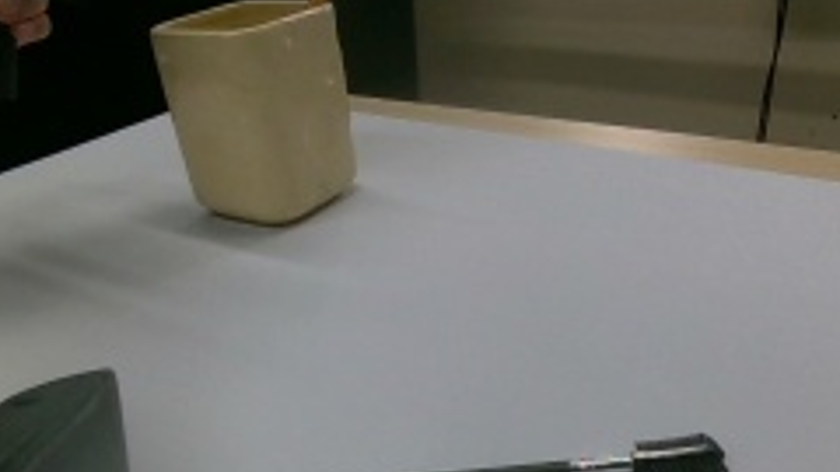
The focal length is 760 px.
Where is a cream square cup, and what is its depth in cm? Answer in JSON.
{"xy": [250, 61], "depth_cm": 38.6}
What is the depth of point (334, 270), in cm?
38.9
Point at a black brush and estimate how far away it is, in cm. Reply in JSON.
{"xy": [680, 459], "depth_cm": 23.9}
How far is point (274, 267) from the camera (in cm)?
39.9
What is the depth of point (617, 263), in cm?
36.4
